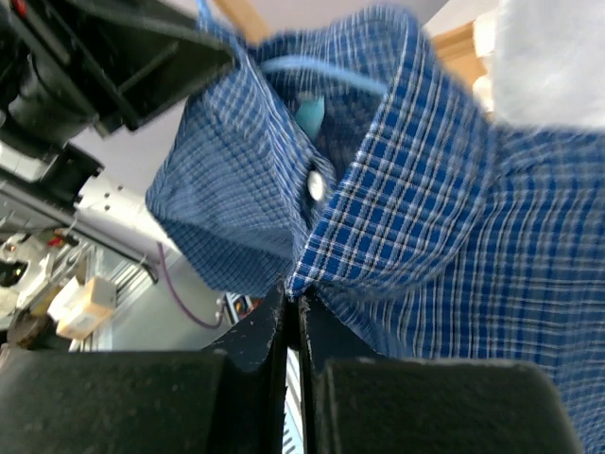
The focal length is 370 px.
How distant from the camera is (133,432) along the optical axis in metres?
0.030

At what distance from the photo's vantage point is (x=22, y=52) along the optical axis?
0.812ft

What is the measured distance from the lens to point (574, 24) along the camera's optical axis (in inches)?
10.24

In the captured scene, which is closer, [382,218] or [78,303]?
[382,218]

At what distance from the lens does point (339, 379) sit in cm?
3.3

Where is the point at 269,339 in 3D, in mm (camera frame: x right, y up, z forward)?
(-7, -25, 84)

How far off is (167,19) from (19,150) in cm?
21.7

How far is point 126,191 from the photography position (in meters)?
0.481

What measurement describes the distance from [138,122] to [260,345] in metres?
0.200

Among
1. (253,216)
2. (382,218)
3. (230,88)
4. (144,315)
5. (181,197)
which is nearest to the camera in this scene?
(382,218)

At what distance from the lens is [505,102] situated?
1.018 ft

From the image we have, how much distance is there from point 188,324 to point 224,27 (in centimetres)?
64.6

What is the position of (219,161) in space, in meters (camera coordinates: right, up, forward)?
(-0.052, 0.043, 0.233)

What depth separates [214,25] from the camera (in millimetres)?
196

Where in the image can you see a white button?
(317, 184)

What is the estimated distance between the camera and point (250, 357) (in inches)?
2.84

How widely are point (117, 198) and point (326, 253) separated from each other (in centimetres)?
42.5

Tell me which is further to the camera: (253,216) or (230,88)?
(253,216)
